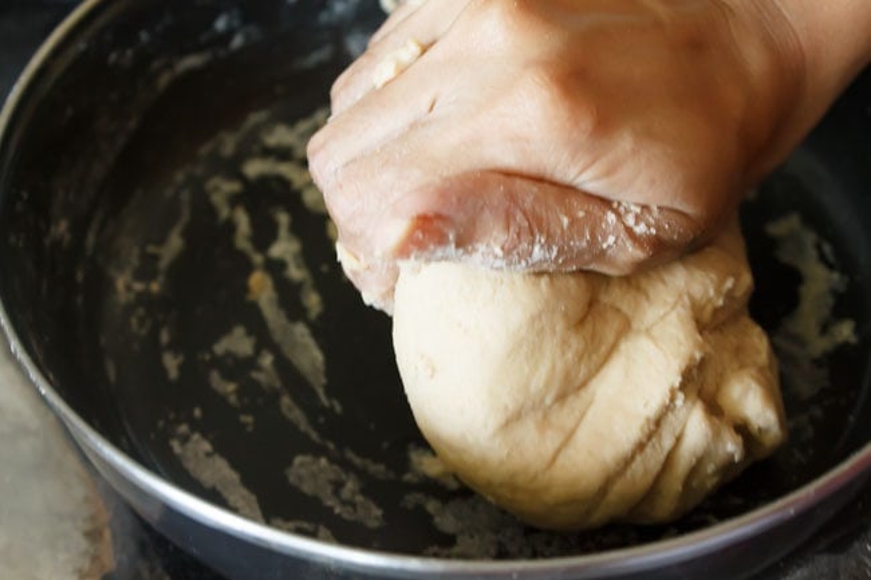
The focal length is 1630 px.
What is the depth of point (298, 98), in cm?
59.7
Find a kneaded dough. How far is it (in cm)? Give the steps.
Pixel: (591, 383)
Edge pixels: (401, 373), (779, 394)
Size in the image = sqrt((779 - 401)^2 + (394 - 373)^2) = 379 px
True size: about 10.0 cm
Distance = focal length * true size / size in the image = 1630 * 10.0 / 379 = 43.0 cm
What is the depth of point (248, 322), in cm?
51.9
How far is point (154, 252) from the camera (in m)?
0.55
